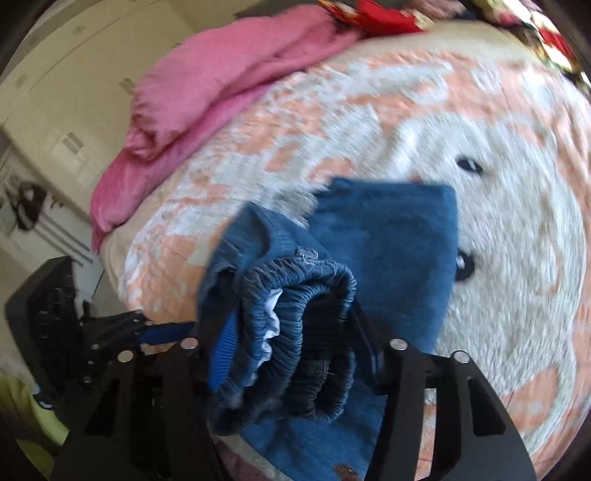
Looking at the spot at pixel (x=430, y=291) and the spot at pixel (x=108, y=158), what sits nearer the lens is the spot at pixel (x=430, y=291).
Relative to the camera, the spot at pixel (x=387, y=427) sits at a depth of 4 centimetres.
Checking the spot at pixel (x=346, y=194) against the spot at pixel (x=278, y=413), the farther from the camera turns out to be the spot at pixel (x=346, y=194).
